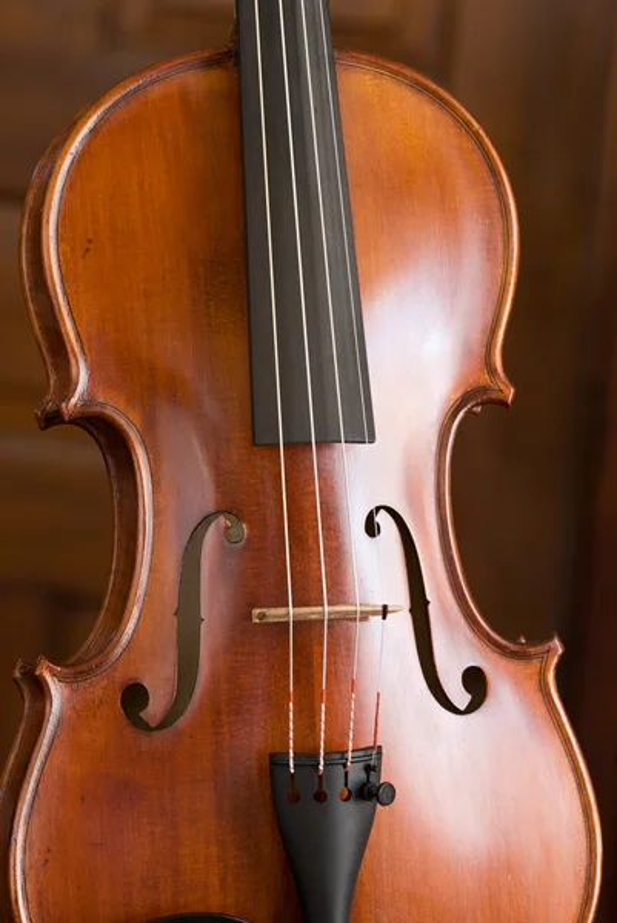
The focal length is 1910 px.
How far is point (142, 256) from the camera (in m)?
0.648
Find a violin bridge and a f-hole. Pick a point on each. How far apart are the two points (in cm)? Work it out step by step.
Violin bridge: pixel (319, 613), depth ~ 62.5 cm
F-hole: pixel (183, 629), depth ~ 62.4 cm
Offset in the image plane ~ 4.4 cm
Depth offset = 62.5 - 62.4 = 0.1 cm
Total distance = sqrt(offset in the image plane**2 + depth offset**2) = sqrt(4.4**2 + 0.1**2) = 4.4 cm
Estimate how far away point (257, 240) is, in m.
0.652
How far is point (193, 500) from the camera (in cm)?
63.2
